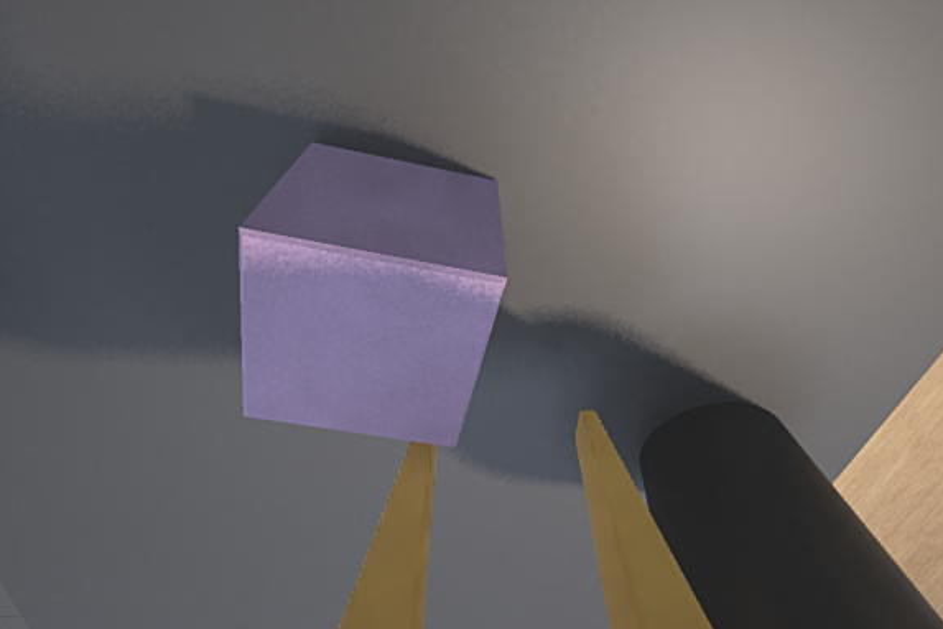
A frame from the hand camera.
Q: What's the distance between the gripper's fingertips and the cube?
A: 6.1 centimetres.
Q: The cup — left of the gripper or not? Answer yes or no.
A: No.
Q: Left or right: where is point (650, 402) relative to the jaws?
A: Right.
